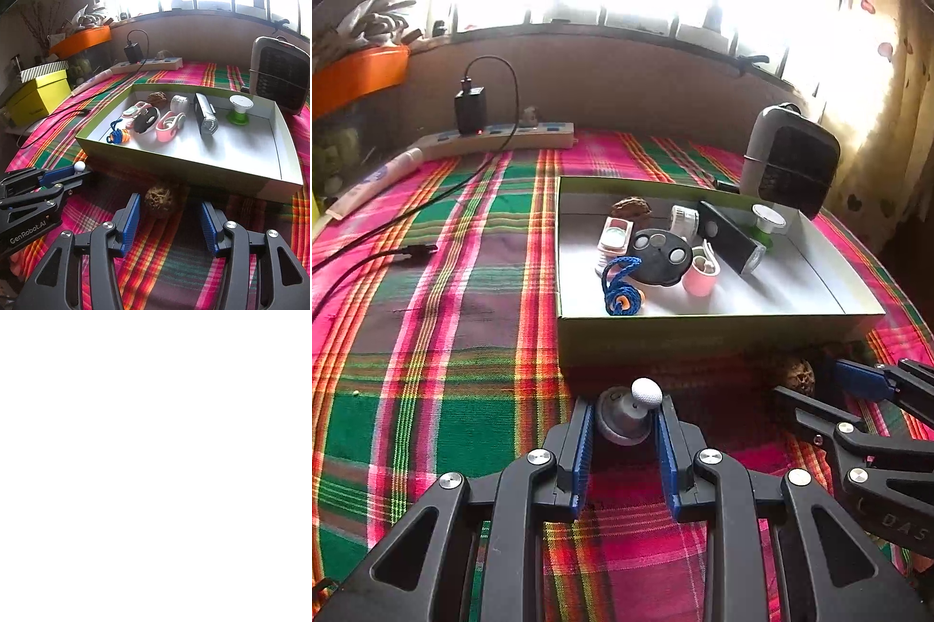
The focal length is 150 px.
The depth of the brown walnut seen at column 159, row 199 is 108 mm.
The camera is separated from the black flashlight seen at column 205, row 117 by 155 mm.
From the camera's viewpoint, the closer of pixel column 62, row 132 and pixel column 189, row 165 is pixel column 189, row 165.
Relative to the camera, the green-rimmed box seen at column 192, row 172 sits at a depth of 115 mm.
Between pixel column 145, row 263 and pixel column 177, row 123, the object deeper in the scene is pixel column 177, row 123.
